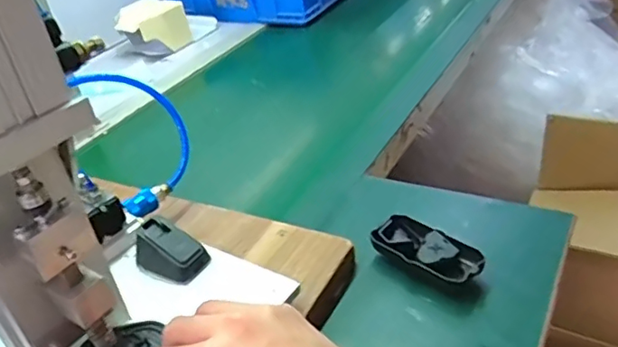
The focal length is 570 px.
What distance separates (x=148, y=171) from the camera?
0.896 metres

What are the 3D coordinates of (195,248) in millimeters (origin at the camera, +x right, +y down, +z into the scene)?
(-104, 68, 520)

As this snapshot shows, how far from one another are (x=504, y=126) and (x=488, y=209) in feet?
2.099

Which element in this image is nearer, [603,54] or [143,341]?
[143,341]

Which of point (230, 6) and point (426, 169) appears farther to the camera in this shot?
point (426, 169)

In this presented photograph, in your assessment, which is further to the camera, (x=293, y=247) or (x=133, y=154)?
(x=133, y=154)

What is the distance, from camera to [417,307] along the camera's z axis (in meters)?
0.522

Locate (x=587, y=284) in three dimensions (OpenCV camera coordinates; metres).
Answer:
(0.408, 0.162, 0.832)

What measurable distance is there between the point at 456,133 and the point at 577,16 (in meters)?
0.521

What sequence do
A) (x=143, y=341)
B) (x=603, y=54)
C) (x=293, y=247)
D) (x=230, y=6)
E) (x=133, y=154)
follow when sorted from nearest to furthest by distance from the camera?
(x=143, y=341) < (x=293, y=247) < (x=133, y=154) < (x=230, y=6) < (x=603, y=54)

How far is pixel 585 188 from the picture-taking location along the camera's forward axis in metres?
1.226

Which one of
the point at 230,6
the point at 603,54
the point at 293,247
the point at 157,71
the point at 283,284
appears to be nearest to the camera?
the point at 283,284

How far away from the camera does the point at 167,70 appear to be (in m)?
1.088

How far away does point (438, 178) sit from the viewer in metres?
1.436

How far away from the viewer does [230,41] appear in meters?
1.228

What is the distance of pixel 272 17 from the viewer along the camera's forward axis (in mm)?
1212

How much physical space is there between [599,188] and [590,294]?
17.71 inches

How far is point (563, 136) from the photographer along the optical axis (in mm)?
1149

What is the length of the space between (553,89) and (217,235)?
0.794 meters

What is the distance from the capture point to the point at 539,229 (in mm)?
597

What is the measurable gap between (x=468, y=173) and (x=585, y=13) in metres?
0.584

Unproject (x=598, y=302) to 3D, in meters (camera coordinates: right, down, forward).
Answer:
(0.429, 0.191, 0.840)

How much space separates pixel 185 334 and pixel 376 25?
1159mm
